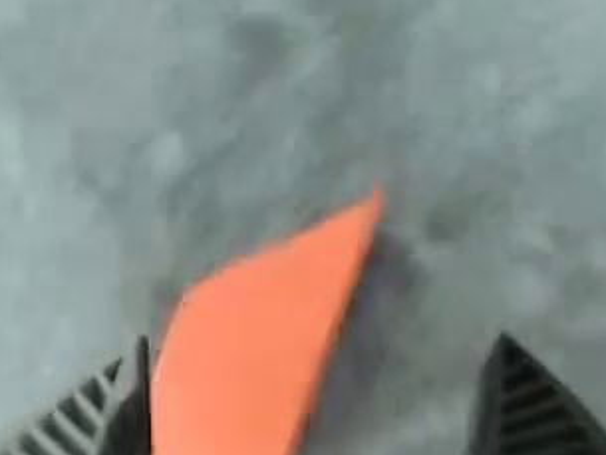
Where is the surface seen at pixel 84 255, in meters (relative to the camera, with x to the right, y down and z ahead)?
(-0.039, 0.005, 0.158)

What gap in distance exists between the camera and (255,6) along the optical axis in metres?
0.16

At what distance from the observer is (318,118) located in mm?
156

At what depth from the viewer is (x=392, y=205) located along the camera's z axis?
0.15m

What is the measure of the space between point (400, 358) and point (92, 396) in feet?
0.20

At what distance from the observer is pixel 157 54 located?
159 mm

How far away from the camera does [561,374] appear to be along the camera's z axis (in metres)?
0.15

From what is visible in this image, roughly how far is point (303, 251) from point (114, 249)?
1.34 inches

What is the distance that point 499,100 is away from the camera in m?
0.15

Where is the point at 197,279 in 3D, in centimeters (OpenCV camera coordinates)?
(-1.8, 0.9, 15.6)

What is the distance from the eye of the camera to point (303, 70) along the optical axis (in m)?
0.16

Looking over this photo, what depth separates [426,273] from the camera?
0.15 meters

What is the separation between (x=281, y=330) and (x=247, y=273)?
1.2 cm

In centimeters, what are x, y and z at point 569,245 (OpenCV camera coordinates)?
(4.4, 0.3, 15.1)

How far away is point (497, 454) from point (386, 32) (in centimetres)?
8.0

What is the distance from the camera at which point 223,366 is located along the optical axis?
15.0 cm

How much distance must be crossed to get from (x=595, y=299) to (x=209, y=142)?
0.07 meters

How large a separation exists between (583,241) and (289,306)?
49 millimetres
